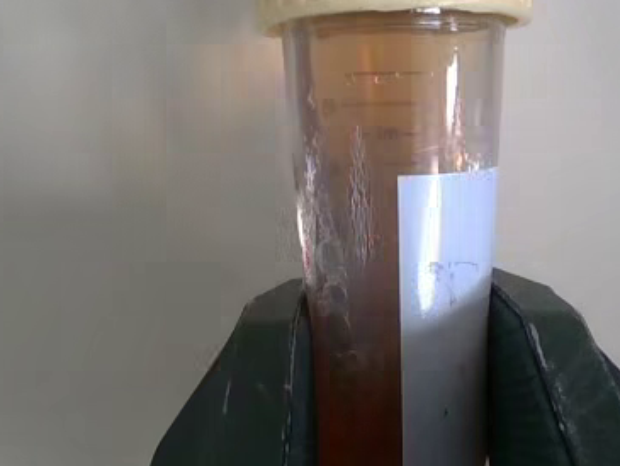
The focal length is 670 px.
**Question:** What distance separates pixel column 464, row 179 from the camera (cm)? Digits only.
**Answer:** 7.6

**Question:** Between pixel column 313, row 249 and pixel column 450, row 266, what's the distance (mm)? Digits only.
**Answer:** 16

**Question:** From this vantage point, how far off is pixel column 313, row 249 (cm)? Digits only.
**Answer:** 8.1

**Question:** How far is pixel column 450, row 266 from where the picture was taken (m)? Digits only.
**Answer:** 0.076

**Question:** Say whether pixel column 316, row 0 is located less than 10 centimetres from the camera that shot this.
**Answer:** Yes.

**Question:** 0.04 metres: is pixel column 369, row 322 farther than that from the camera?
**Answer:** Yes.

